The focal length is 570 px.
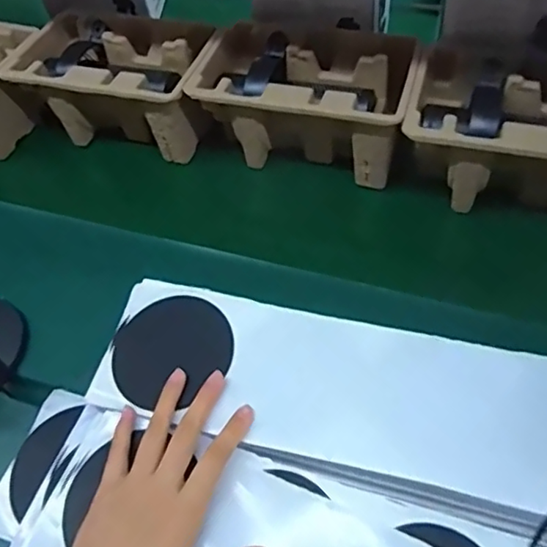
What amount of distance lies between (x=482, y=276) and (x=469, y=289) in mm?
27

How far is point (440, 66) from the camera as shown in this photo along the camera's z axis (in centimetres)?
56.7

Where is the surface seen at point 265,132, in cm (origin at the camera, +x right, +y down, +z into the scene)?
(-0.8, -15.3, 59.2)

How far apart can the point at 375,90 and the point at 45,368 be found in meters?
0.441

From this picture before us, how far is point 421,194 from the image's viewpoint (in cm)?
61.8

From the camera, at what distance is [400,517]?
15.38 inches

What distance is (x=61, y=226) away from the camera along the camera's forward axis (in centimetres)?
61.1

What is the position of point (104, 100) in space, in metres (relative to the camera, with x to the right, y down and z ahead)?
(-0.186, -0.193, 0.601)

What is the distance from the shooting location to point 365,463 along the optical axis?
403mm

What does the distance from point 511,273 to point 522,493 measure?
13.80 inches

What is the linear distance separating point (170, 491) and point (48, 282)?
303 mm

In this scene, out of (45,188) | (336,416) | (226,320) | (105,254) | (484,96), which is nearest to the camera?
(336,416)

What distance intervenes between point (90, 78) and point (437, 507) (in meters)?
0.506

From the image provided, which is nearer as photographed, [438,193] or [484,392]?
[484,392]

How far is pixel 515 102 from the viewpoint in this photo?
53.6cm

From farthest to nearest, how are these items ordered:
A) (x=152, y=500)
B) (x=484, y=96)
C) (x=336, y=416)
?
(x=484, y=96), (x=336, y=416), (x=152, y=500)

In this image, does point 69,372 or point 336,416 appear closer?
point 336,416

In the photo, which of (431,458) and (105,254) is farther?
(105,254)

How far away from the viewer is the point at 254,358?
44.6 centimetres

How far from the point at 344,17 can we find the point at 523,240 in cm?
32.8

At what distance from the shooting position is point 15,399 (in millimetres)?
499

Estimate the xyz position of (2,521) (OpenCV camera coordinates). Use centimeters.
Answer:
(-19.7, 17.6, 43.9)

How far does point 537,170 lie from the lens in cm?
54.8
